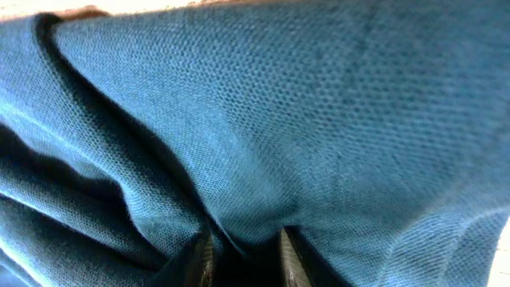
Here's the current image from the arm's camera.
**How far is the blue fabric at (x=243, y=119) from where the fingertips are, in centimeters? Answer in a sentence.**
The blue fabric at (x=243, y=119) is located 5.0 centimeters from the end effector's fingertips.

